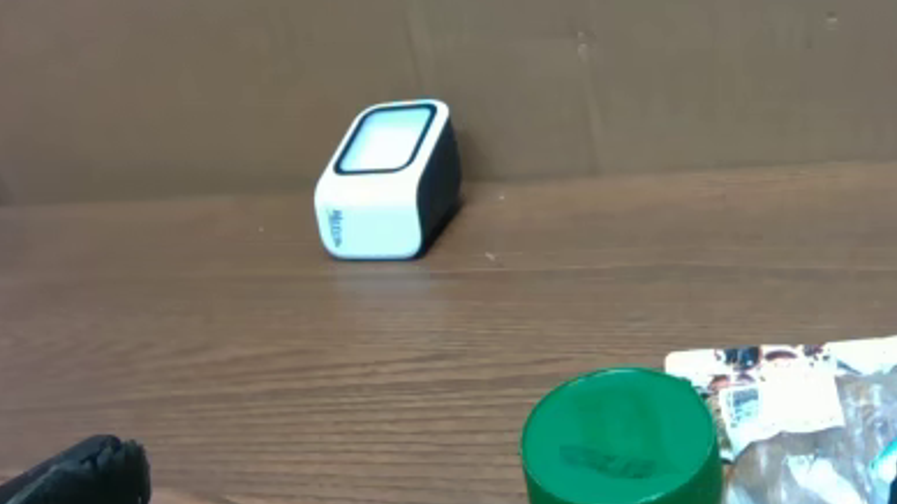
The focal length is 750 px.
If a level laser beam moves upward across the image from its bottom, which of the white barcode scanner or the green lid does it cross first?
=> the green lid
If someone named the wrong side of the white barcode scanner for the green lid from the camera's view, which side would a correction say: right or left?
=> right
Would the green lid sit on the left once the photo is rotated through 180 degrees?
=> yes
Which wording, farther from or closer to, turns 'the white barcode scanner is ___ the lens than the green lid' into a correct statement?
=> farther from
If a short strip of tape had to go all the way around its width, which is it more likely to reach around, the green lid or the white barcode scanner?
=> the green lid
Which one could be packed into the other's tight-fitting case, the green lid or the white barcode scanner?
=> the green lid
